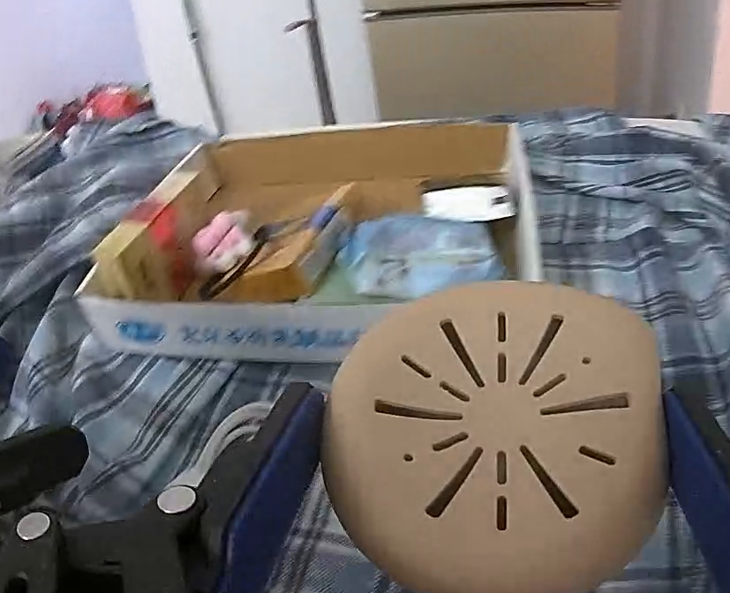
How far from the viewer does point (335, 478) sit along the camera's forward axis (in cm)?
11.1

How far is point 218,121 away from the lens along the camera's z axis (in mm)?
1769

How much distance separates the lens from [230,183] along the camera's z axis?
1.342 feet

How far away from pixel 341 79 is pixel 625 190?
1435 millimetres

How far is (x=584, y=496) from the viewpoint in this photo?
91mm

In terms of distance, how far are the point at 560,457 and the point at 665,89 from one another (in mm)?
1559

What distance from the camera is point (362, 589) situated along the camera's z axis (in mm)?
173

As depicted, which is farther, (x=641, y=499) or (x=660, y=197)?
(x=660, y=197)

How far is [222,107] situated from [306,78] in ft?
1.079

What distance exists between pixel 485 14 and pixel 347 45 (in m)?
0.685

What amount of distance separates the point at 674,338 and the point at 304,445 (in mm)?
198

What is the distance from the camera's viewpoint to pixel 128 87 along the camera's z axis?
111.97 inches

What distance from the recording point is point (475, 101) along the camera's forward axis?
1.058 metres

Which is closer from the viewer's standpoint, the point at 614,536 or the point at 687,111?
the point at 614,536

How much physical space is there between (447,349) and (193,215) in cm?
24.2

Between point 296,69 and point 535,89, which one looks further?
point 296,69

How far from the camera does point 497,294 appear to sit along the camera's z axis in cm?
12.6

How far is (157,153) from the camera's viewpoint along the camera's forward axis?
48.2 centimetres

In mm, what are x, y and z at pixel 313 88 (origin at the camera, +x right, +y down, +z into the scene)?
(-181, -647, 1631)

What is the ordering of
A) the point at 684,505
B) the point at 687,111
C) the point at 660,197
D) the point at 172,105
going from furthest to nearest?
the point at 172,105 → the point at 687,111 → the point at 660,197 → the point at 684,505

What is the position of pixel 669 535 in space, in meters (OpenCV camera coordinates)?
(0.104, 0.090, 0.160)

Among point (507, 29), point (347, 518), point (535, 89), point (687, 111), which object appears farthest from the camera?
point (687, 111)

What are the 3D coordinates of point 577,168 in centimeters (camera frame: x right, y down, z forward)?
(14.8, -9.0, 35.4)
